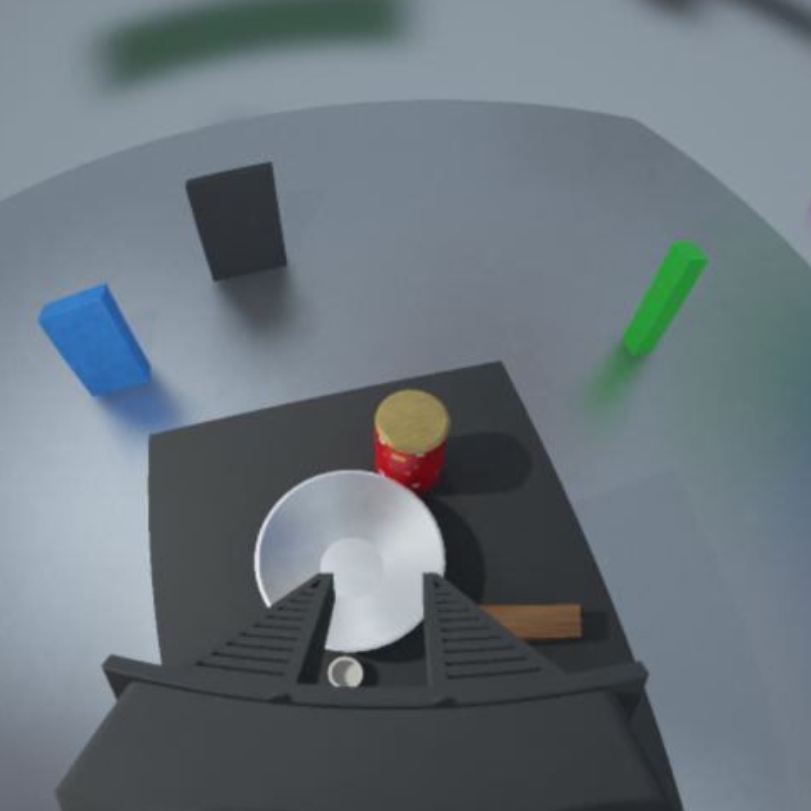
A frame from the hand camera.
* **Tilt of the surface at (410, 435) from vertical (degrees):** 90°
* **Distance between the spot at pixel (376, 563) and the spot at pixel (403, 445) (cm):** 14.0 cm
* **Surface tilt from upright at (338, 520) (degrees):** 50°
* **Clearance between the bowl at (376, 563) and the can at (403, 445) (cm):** 0.5 cm
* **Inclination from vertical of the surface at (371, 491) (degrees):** 49°
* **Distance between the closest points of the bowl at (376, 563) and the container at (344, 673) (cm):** 2.7 cm
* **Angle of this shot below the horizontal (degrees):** 55°
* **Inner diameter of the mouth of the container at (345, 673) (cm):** 2.8 cm
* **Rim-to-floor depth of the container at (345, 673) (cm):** 1.6 cm
